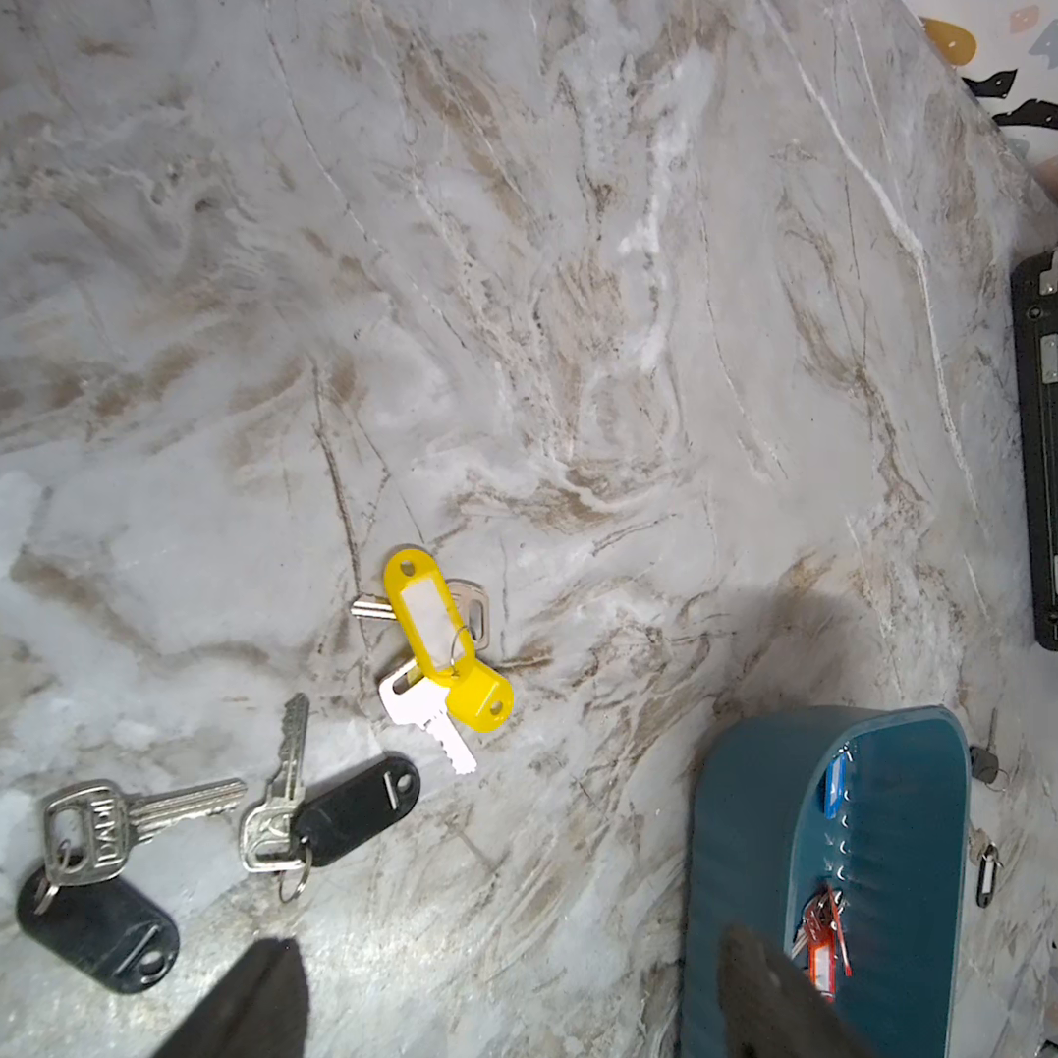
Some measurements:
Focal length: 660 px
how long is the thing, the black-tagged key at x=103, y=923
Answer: Approx. 48 mm
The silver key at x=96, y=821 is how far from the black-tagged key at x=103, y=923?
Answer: Approx. 28 mm
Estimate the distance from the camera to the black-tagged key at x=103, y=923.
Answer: Approx. 189 mm
